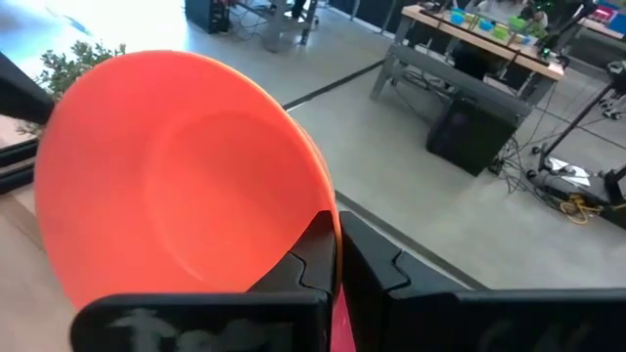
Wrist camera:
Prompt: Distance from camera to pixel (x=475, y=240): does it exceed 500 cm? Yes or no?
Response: No

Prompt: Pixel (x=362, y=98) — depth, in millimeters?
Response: 3030 mm

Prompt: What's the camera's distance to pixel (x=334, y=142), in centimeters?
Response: 236 cm

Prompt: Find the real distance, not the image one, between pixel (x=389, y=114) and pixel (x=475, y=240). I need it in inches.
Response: 54 in

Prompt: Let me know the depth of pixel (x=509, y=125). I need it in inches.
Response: 87 in

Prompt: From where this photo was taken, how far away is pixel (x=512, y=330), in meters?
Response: 0.04 m

